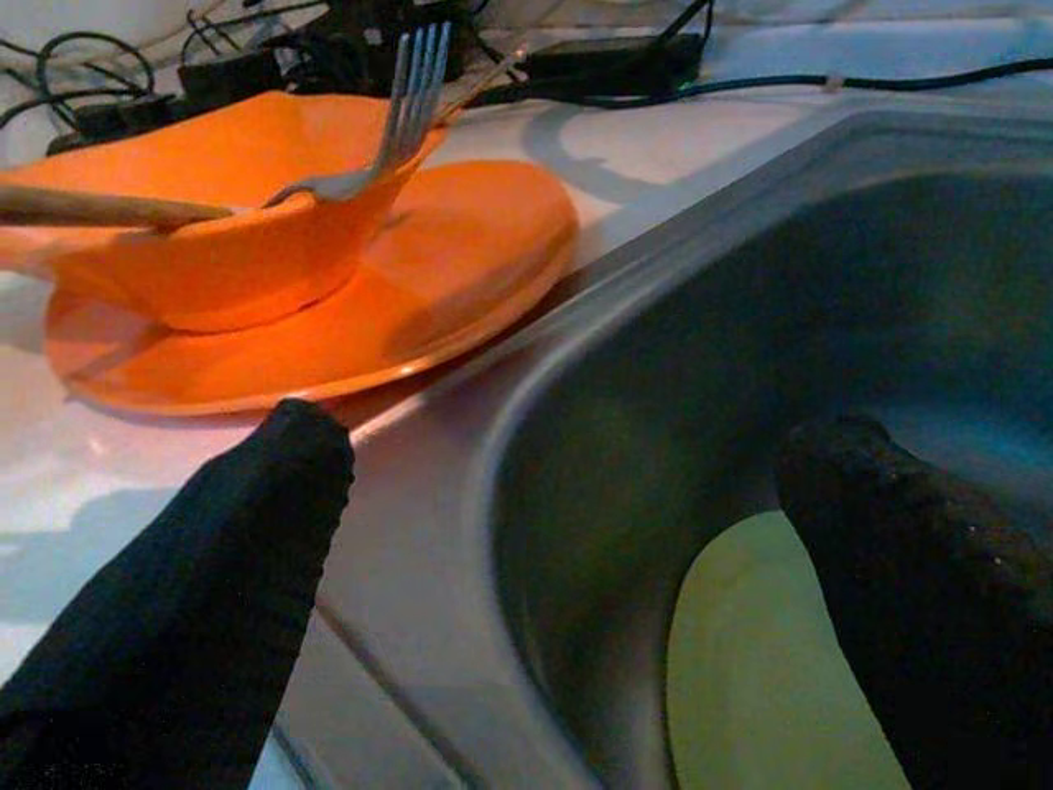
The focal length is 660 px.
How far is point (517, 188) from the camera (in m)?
0.329
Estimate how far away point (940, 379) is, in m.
0.367
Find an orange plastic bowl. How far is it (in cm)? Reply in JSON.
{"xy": [247, 270], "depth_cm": 22.5}
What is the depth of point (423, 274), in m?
0.286
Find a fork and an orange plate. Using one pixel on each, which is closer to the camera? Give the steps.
Fork: pixel (422, 66), depth ≈ 18.2 cm
Orange plate: pixel (473, 246), depth ≈ 29.9 cm
Compare the depths: 18.2 < 29.9
Answer: fork
